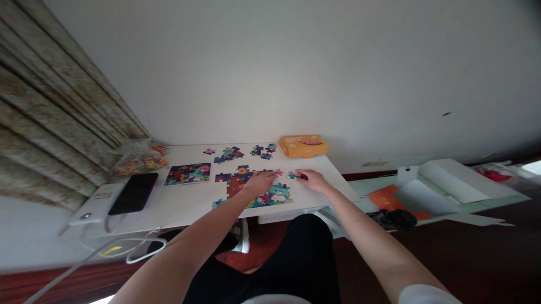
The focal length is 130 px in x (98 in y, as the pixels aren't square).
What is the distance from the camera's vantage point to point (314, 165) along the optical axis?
61.4 centimetres

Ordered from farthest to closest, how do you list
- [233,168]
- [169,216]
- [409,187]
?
1. [409,187]
2. [233,168]
3. [169,216]

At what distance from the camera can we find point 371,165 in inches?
48.86

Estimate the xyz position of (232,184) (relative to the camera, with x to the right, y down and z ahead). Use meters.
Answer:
(-0.138, 0.161, 0.505)

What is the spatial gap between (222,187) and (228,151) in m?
0.243

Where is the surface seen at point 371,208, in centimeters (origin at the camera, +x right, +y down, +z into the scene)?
(55.0, 39.4, 70.3)

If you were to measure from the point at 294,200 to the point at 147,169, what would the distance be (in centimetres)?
58.3

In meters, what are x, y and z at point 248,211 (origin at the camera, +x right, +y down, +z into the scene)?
(-0.066, 0.256, 0.433)

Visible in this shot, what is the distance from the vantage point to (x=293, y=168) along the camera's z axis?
1.935ft

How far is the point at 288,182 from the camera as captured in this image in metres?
0.534

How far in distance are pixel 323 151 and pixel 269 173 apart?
35.0cm

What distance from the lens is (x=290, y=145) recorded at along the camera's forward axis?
25.27 inches

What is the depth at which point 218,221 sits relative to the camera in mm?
306

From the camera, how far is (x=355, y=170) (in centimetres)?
121.0

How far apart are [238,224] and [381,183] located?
3.580 ft

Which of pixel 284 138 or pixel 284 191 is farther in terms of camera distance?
pixel 284 138

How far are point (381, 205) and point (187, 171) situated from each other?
39.24 inches

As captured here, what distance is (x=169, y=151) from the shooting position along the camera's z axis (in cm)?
60.7

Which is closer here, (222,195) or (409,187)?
(222,195)

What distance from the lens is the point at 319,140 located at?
0.698 m

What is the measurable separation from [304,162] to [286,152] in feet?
0.340

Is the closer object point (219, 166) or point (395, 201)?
point (219, 166)

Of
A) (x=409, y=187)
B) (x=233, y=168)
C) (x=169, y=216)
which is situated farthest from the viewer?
(x=409, y=187)
